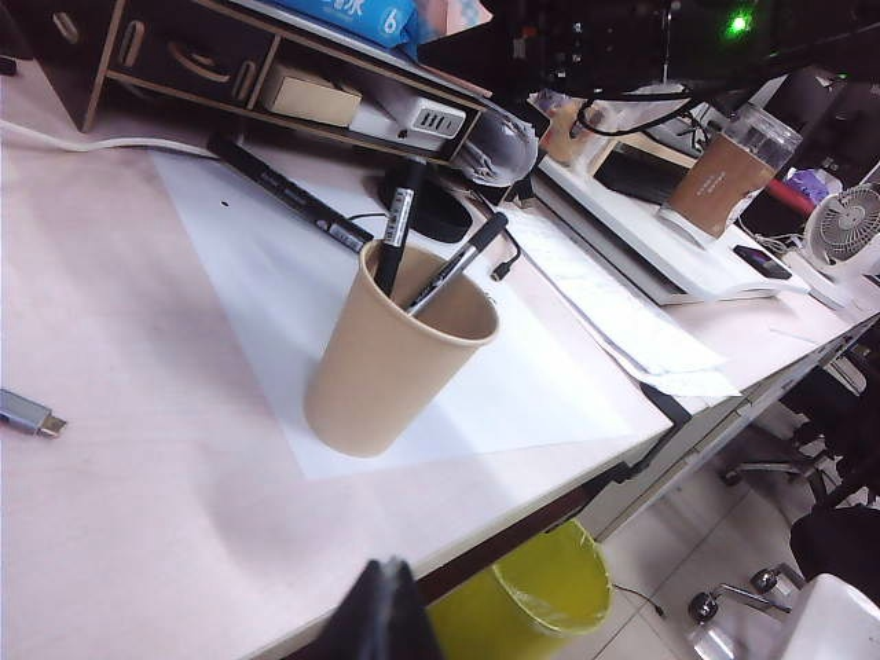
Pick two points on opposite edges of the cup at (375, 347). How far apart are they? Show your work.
True span ≈ 5.9 cm
Edge pixels: (332, 331), (450, 377)
Span in pixels = √((450 − 332)² + (377 − 331)²) = 127 px
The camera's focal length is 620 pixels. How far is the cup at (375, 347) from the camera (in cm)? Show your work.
Depth = focal length × true span ÷ span in pixels = 620 × 5.9 ÷ 127 = 28.8 cm
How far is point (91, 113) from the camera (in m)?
0.412
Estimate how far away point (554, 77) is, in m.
0.385
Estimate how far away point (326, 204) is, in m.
0.530
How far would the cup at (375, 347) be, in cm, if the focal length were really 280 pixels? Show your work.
Depth = focal length × true span ÷ span in pixels = 280 × 5.9 ÷ 127 = 13.0 cm
